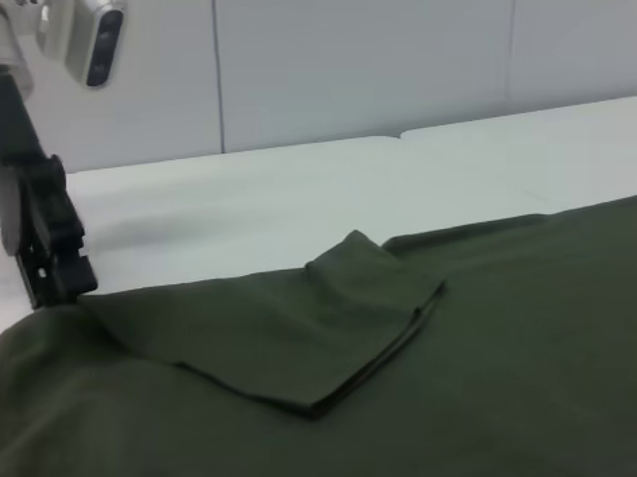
Is it more than 0.3 m from the camera to the spot at pixel 437,418? (yes/no)
yes
The spot at pixel 135,284 and the spot at pixel 14,332: distance?
Roughly 0.109 m.
How far would I have to move to get from the spot at pixel 580,62 to the spot at pixel 427,256 in a straight line?
About 0.602 m.
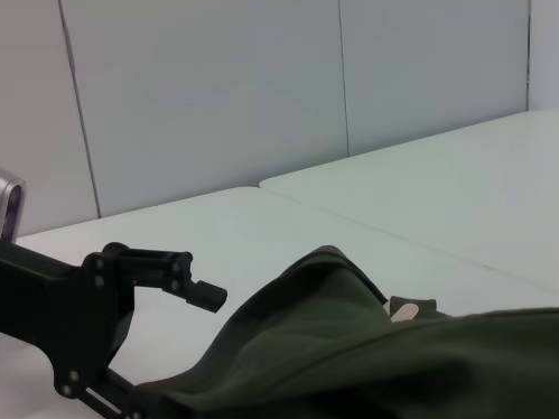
Is it more than 1 m from the camera to the spot at pixel 137,108? (yes/no)
no
The spot at pixel 341,130 and the spot at pixel 525,73: distance?
Roughly 0.405 m.
How far would I have to move to get from the spot at pixel 291,383 to the spot at pixel 482,73 in a straight line?
About 0.922 m.
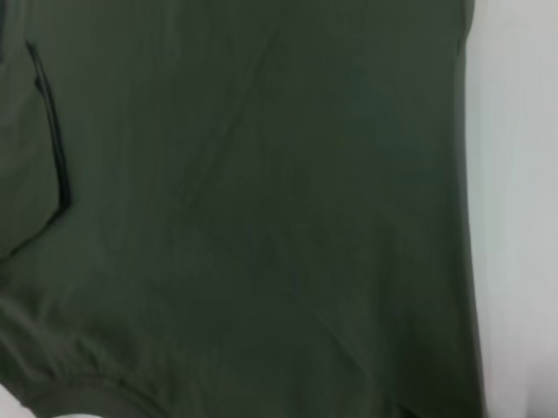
Is it more than 0.2 m from the camera to the spot at pixel 158,143? (yes/no)
yes
The spot at pixel 494,367 and the spot at pixel 311,199: distance?
Roughly 0.114 m.
How far would I have to move to get from the spot at pixel 422,144 to the spot at pixel 200,303 in a straight line?
About 0.160 m.
